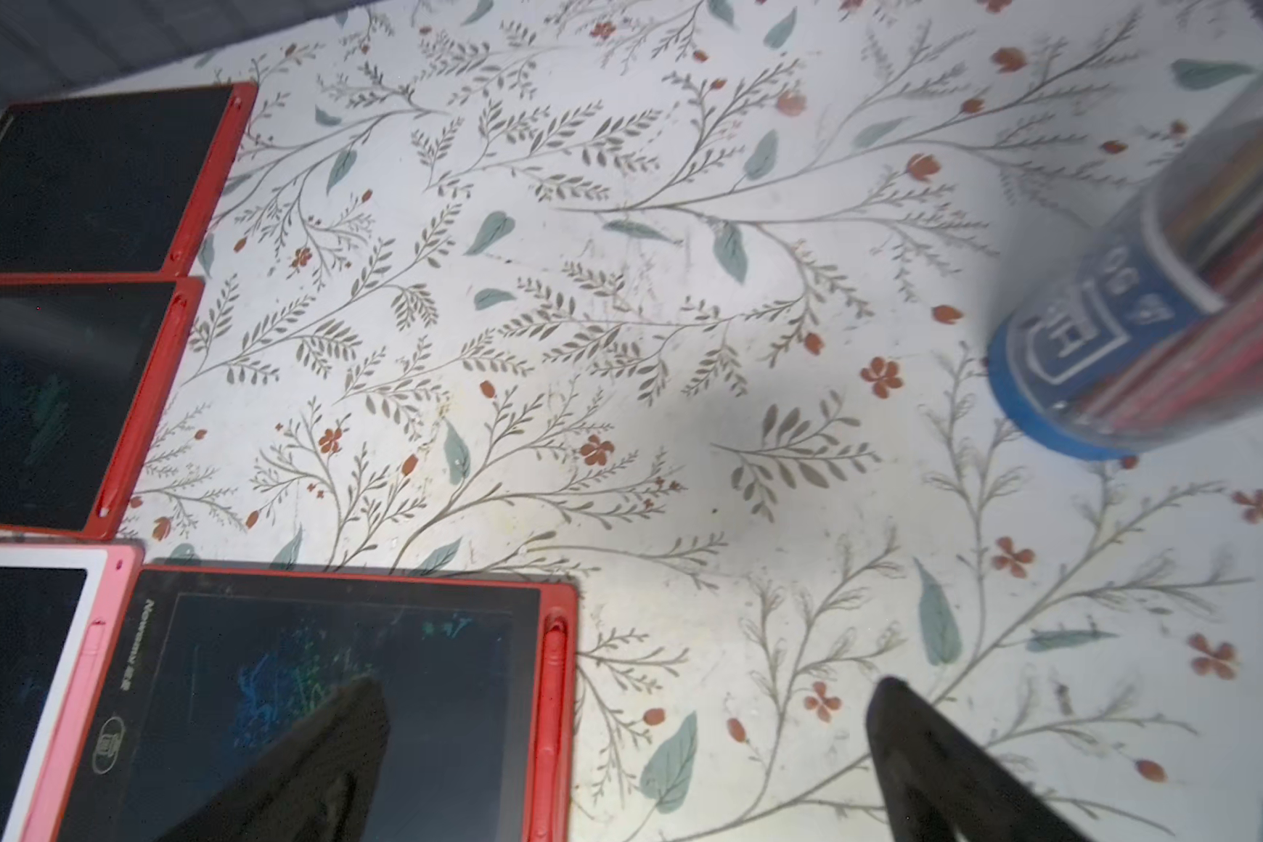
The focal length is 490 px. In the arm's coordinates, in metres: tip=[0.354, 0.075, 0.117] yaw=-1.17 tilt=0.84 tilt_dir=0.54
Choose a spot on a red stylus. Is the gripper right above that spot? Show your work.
Red stylus: at (552, 716)
Where the gripper would land: (674, 667)
Error right in the picture ≈ -0.048 m
Error up in the picture ≈ -0.016 m
Picture right, in the arm's axes = (cos(yaw), sin(yaw)) = (cos(-1.17), sin(-1.17)) = (0.390, -0.921)
Picture up, in the arm's axes = (-sin(yaw), cos(yaw)) = (0.921, 0.390)
Move = error right · picture right + error up · picture up = -0.048 · (0.390, -0.921) + (-0.016) · (0.921, 0.390) = (-0.033, 0.038) m
New position = tip + move = (0.354, 0.075) + (-0.033, 0.038) = (0.321, 0.113) m
Length of the move = √((-0.033)² + 0.038²) = 0.050 m
Lined up (within 0.02 m)? 0.050 ≥ 0.02, so no
